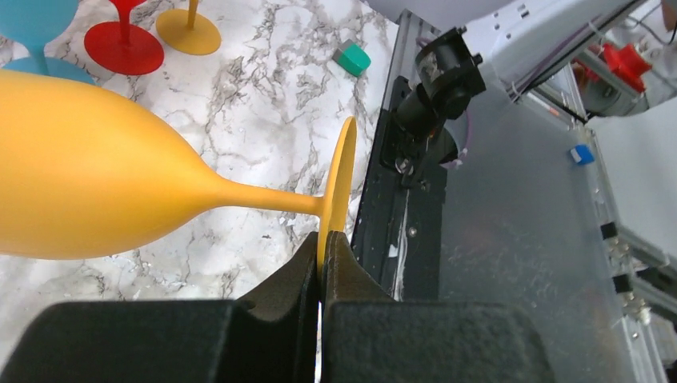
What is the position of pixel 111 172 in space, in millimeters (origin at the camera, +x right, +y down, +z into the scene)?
(-83, -7, 127)

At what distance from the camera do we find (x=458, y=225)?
1.615 ft

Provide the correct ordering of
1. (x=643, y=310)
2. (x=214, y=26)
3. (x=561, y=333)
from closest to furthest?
(x=214, y=26) → (x=561, y=333) → (x=643, y=310)

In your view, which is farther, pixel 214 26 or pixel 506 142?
pixel 506 142

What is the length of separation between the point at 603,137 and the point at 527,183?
2.08 m

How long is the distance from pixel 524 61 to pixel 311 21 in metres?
0.33

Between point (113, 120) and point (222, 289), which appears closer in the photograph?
point (113, 120)

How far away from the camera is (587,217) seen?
2.198ft

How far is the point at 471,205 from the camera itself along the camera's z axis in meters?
0.53

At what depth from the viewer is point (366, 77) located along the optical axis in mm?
556

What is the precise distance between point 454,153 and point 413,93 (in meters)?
0.14

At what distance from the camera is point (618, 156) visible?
2.08 metres

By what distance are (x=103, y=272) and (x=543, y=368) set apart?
12.97 inches

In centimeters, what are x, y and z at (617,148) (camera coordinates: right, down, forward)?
(172.1, -26.7, 209.8)

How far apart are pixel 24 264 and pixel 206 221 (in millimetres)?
136

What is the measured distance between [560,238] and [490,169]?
17.5 centimetres

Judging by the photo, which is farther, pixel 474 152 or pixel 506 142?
pixel 506 142

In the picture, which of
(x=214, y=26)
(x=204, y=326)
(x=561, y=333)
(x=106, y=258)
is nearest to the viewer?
(x=204, y=326)

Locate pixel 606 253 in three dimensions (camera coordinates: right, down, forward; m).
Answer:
(0.509, 0.118, 0.643)

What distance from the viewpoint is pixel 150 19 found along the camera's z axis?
417 millimetres

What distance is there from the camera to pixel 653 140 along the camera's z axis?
1.95 m

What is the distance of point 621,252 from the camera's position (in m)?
0.65

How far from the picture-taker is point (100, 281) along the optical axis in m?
0.28
